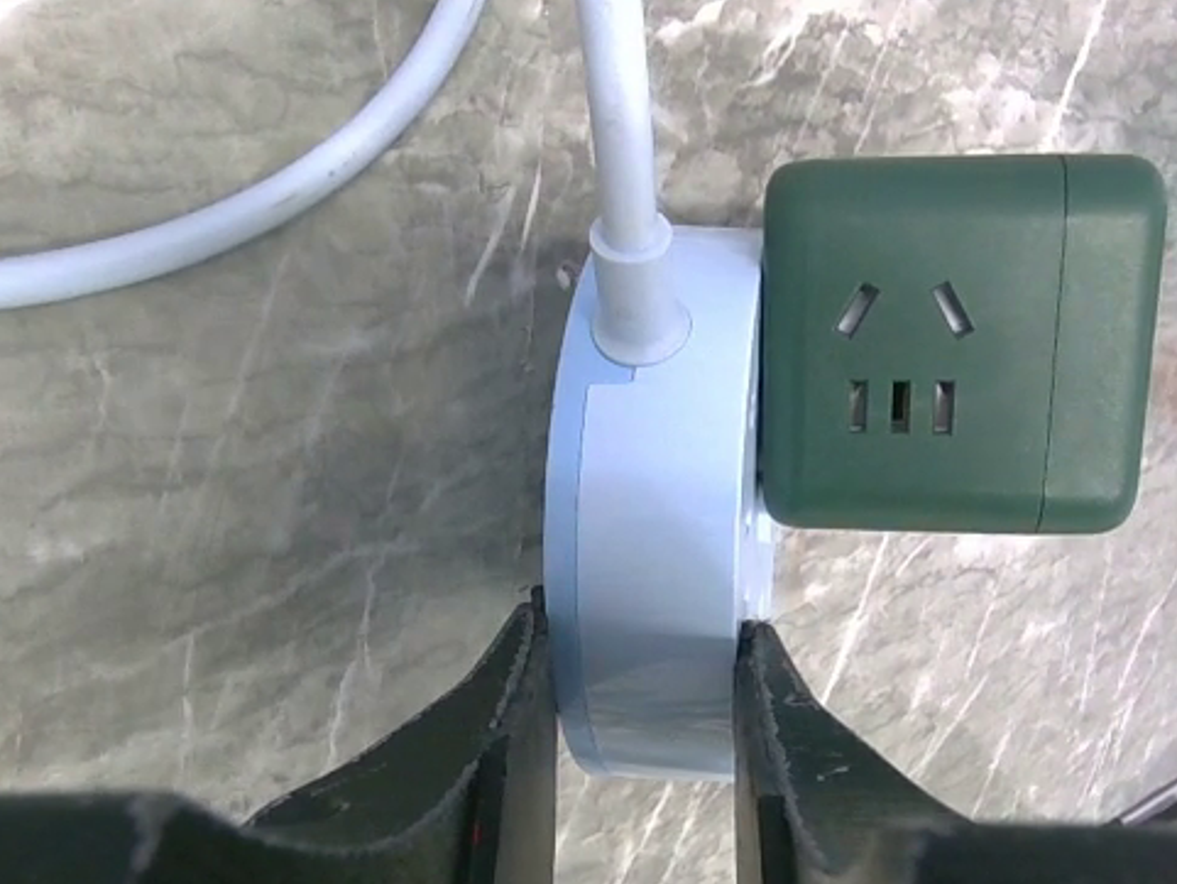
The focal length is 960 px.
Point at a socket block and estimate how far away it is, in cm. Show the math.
Pixel: (960, 307)
Edges: (761, 337), (1150, 347)
Size in the image = sqrt((1150 - 761)**2 + (347 - 337)**2) = 389 px
Actual size ~ 5.7 cm
Distance = focal length * actual size / size in the image = 960 * 5.7 / 389 = 14.1 cm
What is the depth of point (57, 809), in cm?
3.4
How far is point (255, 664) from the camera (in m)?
0.181
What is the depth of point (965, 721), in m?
0.361
